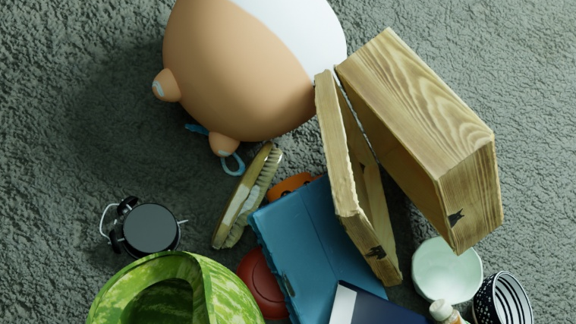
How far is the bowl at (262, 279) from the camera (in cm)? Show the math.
Opposite edges: (249, 251), (282, 319)
True size parallel to the image plane ≈ 11.7 cm
Size in the image = sqrt((282 - 249)^2 + (319 - 251)^2) = 76 px
Focal length ≈ 700 px
Distance from the camera = focal length * true size / size in the image = 700 * 11.7 / 76 = 107.8 cm
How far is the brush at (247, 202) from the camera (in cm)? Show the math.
Opposite edges: (276, 145), (217, 249)
True size parallel to the image plane ≈ 18.7 cm
Size in the image = sqrt((276 - 217)^2 + (249 - 145)^2) = 120 px
Distance from the camera = focal length * true size / size in the image = 700 * 18.7 / 120 = 109.1 cm
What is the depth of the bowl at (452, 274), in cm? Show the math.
Opposite edges: (411, 270), (483, 270)
True size parallel to the image plane ≈ 11.6 cm
Size in the image = 483 - 411 = 72 px
Distance from the camera = focal length * true size / size in the image = 700 * 11.6 / 72 = 112.8 cm
